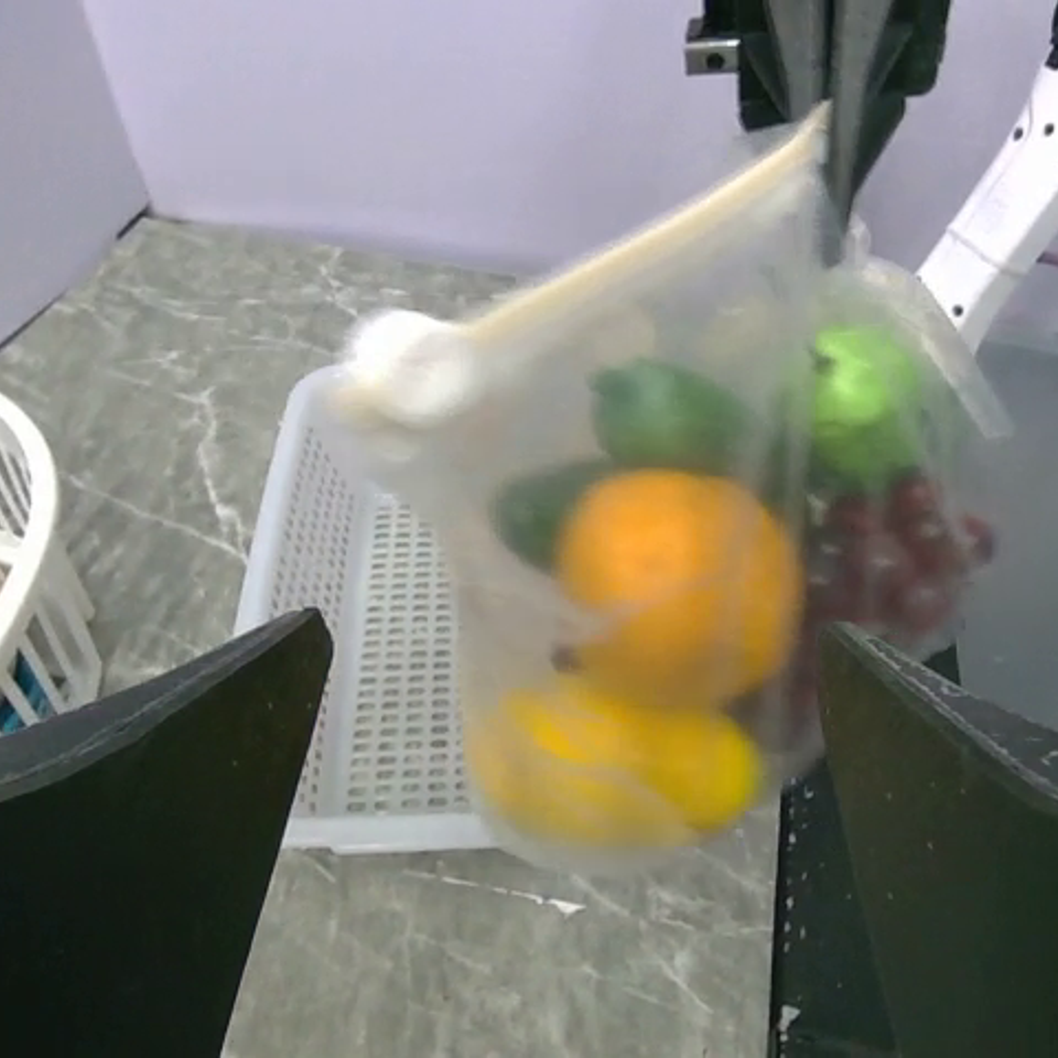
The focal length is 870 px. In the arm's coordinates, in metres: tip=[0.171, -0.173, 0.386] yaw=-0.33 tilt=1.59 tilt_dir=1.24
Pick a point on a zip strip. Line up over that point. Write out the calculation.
Zip strip: at (627, 254)
Where the gripper would land: (546, 1053)
Gap right in the image ≈ 0.007 m
Gap up in the image ≈ 0.051 m
Image right, in the arm's axes = (cos(yaw), sin(yaw)) = (cos(-0.33), sin(-0.33)) = (0.946, -0.324)
Image up, in the arm's axes = (-sin(yaw), cos(yaw)) = (0.324, 0.946)
Move = gap right × image right + gap up × image up = 0.007 × (0.946, -0.324) + 0.051 × (0.324, 0.946) = (0.023, 0.046) m
Goal = tip + move = (0.171, -0.173) + (0.023, 0.046) = (0.194, -0.127) m
Length of the move = √(0.023² + 0.046²) = 0.051 m
Lined up before moving (within 0.02 m)? 0.051 ≥ 0.02, so no
